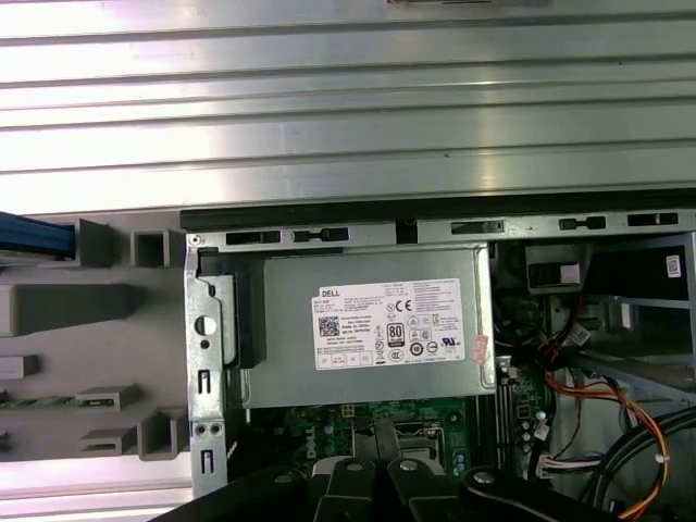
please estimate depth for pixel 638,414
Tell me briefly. Relative to the camera, pixel 638,414 sits at a depth of 294 mm.
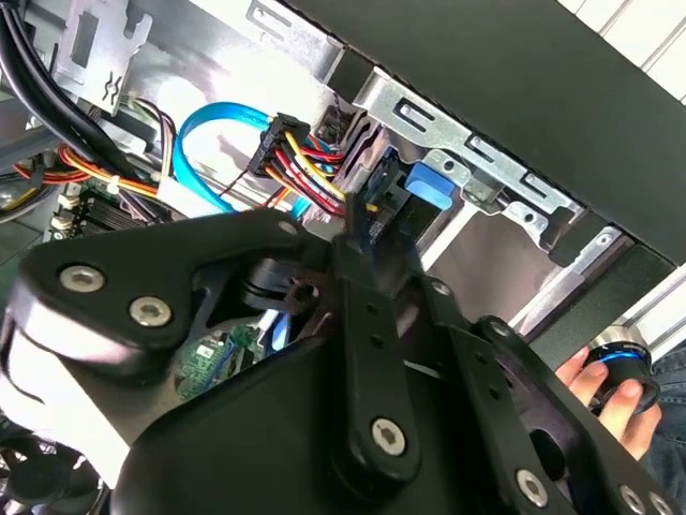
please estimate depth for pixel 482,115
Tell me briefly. Relative to the camera, pixel 482,115 sits at a depth of 118 mm.
